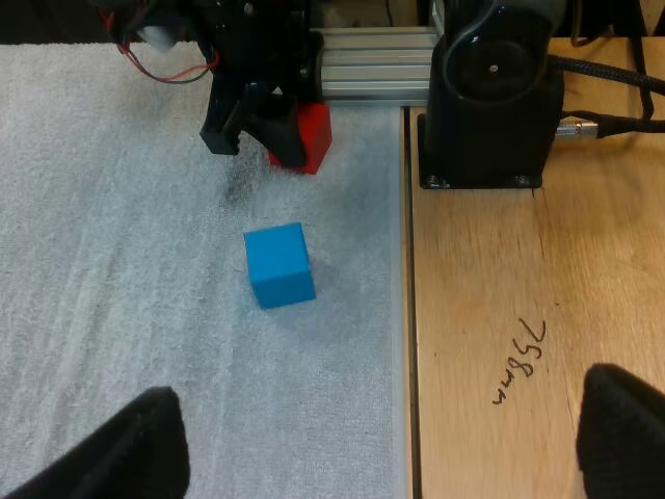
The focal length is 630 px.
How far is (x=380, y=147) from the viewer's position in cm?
51.6

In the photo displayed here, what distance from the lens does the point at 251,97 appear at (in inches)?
16.85

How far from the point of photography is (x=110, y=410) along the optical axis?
0.405 meters

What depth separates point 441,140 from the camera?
45.8 cm

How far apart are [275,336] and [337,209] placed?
114 mm

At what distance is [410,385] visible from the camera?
40.6cm

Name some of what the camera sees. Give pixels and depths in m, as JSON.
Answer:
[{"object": "ribbed metal rail", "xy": [364, 47], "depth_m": 0.554}, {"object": "bare wooden table", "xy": [499, 313], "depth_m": 0.430}]

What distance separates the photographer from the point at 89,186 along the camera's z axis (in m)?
0.505

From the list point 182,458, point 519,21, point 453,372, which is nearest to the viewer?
point 182,458

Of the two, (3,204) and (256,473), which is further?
(3,204)

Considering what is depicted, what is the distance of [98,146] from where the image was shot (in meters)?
0.528

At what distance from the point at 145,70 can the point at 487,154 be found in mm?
319

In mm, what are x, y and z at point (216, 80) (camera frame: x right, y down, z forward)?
(-89, -124, 437)

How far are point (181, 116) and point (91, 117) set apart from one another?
3.02 inches

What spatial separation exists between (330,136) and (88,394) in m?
0.263

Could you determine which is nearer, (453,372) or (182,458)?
(182,458)

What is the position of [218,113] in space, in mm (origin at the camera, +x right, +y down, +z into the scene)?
(-85, -98, 424)

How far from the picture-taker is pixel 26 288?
456mm
